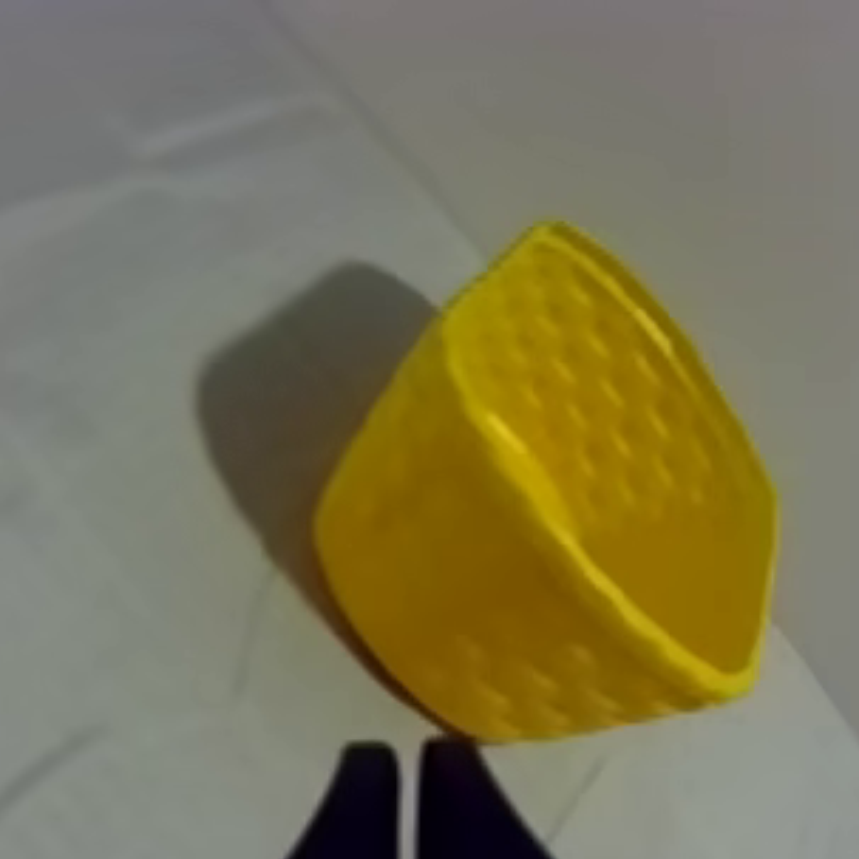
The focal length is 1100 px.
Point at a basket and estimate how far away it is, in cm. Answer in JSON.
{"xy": [599, 608], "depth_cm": 36.9}
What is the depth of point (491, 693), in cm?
42.2
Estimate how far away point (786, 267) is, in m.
0.654
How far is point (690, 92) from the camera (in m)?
0.626
